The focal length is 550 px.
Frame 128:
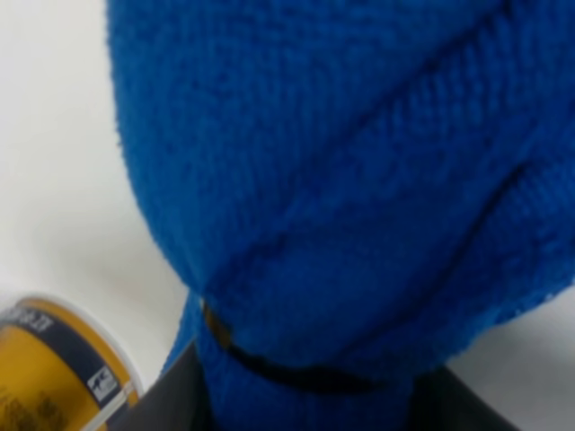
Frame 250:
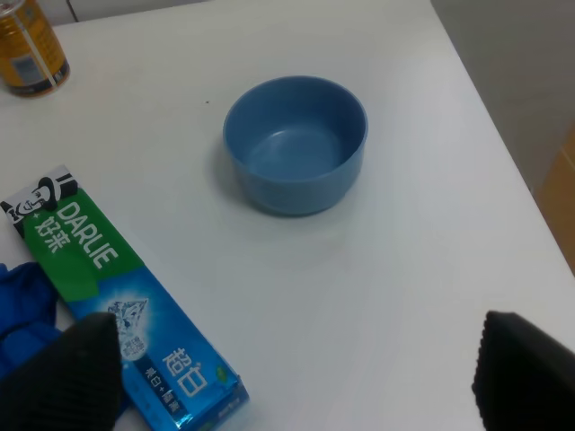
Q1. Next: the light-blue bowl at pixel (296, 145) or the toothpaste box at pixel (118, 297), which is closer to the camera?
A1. The toothpaste box.

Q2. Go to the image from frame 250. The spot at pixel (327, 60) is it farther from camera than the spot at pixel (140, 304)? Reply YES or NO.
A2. YES.

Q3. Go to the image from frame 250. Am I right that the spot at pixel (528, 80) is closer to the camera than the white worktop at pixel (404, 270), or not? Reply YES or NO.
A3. NO.

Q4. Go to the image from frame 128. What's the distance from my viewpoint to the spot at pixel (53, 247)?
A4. 20.3 cm.

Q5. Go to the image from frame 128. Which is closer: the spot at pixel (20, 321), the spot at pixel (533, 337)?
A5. The spot at pixel (533, 337).

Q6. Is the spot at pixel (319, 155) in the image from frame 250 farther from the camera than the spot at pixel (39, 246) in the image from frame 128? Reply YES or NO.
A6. YES.

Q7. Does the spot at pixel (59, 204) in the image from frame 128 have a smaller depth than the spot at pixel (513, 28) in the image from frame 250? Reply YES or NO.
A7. YES.

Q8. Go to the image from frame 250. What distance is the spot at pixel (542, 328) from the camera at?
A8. 39.3 cm.

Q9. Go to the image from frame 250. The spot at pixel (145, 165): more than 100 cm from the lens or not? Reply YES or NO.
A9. NO.

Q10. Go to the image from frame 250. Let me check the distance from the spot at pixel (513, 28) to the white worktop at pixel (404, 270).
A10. 48.0 cm.

